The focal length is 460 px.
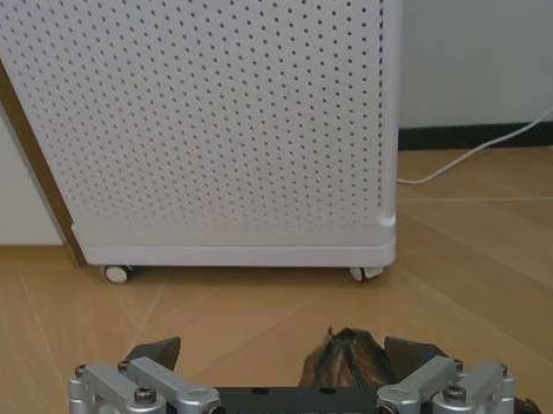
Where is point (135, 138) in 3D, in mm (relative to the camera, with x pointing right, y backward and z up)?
(-210, -690, 100)

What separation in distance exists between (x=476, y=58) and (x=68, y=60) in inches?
33.35

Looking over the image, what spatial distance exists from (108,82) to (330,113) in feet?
1.013

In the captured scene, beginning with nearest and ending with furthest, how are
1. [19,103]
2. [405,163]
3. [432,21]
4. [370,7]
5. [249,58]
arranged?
[370,7] → [249,58] → [19,103] → [432,21] → [405,163]

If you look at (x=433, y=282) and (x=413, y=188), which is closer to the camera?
(x=433, y=282)

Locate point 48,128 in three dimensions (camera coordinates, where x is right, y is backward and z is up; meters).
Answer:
(-0.350, -0.705, 0.120)

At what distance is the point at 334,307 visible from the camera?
0.762m

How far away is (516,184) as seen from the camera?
3.311 feet

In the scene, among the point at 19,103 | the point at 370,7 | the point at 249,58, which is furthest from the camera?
the point at 19,103

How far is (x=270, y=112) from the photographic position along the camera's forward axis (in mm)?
635

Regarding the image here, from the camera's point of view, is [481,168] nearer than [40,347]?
No

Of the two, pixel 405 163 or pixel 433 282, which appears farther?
pixel 405 163

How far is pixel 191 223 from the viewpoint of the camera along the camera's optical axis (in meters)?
0.760

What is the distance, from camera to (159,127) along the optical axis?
2.209 ft

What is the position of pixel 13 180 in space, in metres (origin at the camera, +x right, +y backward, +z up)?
(-0.470, -0.811, 0.048)

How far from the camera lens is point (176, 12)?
0.584m

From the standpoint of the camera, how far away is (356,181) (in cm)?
67.3

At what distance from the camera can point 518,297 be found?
2.432 ft

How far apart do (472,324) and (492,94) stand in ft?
2.026

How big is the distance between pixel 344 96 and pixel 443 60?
22.61 inches

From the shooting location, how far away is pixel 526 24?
39.79 inches

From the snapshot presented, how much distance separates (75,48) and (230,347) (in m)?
0.487

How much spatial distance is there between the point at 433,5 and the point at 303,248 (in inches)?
24.77
